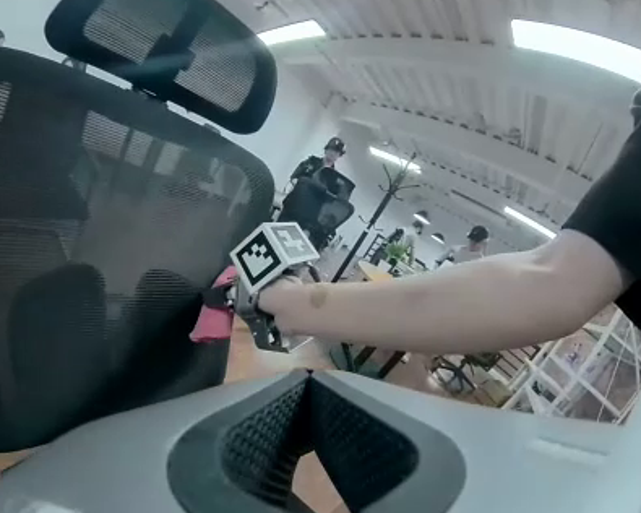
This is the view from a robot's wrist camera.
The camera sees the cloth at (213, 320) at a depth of 35 cm.
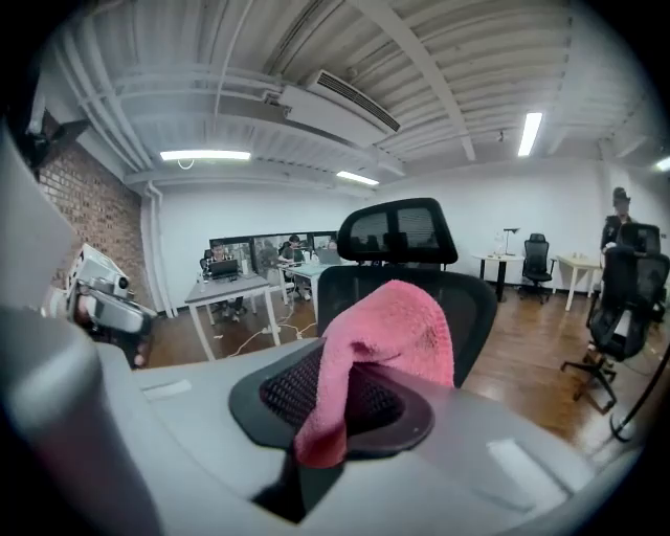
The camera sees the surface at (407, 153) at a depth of 290 cm.
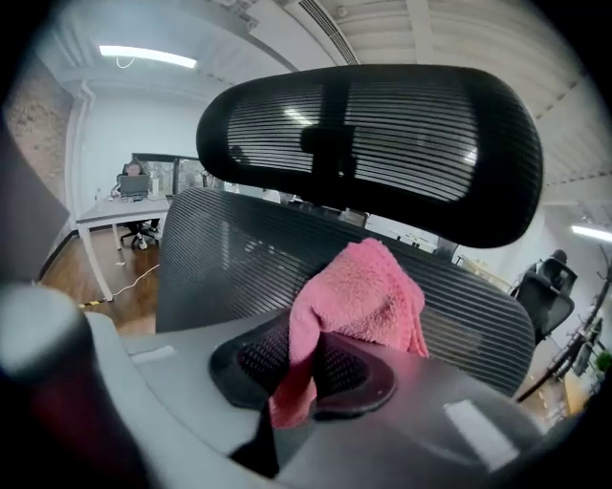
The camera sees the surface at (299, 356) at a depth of 9 cm.
